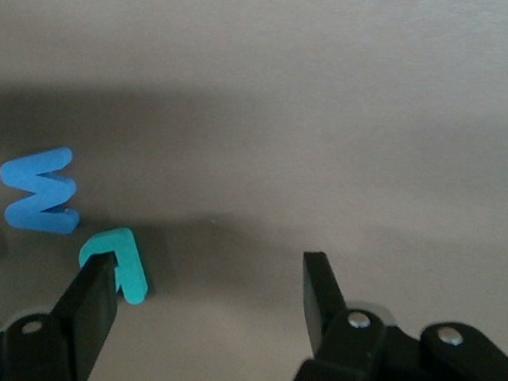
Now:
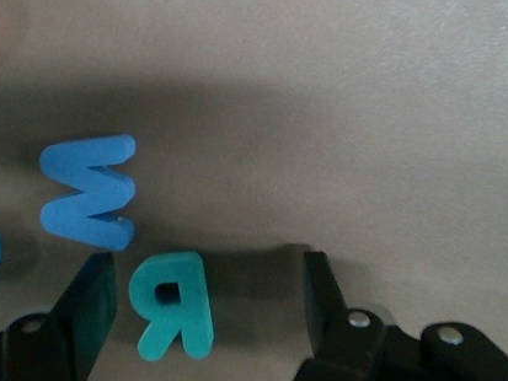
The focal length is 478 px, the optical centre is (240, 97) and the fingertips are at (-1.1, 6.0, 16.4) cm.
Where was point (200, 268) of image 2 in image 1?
[131, 239]
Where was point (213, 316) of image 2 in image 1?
[146, 273]
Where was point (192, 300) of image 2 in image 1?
[127, 262]
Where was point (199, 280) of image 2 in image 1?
[131, 248]
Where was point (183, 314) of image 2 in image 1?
[121, 273]
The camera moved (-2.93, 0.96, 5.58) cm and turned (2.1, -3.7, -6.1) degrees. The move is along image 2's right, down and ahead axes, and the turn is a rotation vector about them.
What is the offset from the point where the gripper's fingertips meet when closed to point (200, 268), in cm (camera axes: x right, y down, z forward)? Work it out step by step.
Match in image 1: (131, 239)
Lens distortion: small
Without the rotation = (131, 239) rotated by (-2.1, 3.7, 6.1) degrees = (147, 245)
Disparity in x = 147 - 200 = -53 px
Pixels from centre = 147 - 240 = -93 px
Depth = (focal length * move right - pixels from centre * move ahead) / disparity = (478 * (-2.93) - (-93) * 5.58) / (-53) = (-1400.54 - (-518.94)) / (-53) = -881.6 / (-53) = 16.6 cm
Right of the camera = (x - centre x) * depth / focal length = (200 - 240) * 16.6 / 478 = -1.4 cm
Down from the camera = (y - centre y) * depth / focal length = (268 - 97) * 16.6 / 478 = 5.9 cm
From the fingertips = (right, down, depth) - fingertips = (-1.4, 5.9, 16.6) - (-1.1, 6.0, 16.4) = (-0.3, -0.1, 0.2) cm
Would closing now pinch that exact spot? yes
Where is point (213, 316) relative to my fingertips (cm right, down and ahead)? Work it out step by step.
Match in image 1: (146, 273)
Lens distortion: small
Without the rotation = (146, 273) rotated by (-2.1, 3.7, 6.1) degrees = (158, 281)
Disparity in x = 158 - 213 = -55 px
Pixels from centre = 158 - 240 = -82 px
Depth = (focal length * move right - pixels from centre * move ahead) / disparity = (478 * (-2.93) - (-82) * 5.58) / (-55) = (-1400.54 - (-457.56)) / (-55) = -942.98 / (-55) = 17.1 cm
Right of the camera = (x - centre x) * depth / focal length = (213 - 240) * 17.1 / 478 = -1.0 cm
Down from the camera = (y - centre y) * depth / focal length = (316 - 97) * 17.1 / 478 = 7.8 cm
From the fingertips = (right, down, depth) - fingertips = (-1.0, 7.8, 17.1) - (-1.1, 6.0, 16.4) = (0.1, 1.8, 0.7) cm
Would closing now pinch that exact spot? no
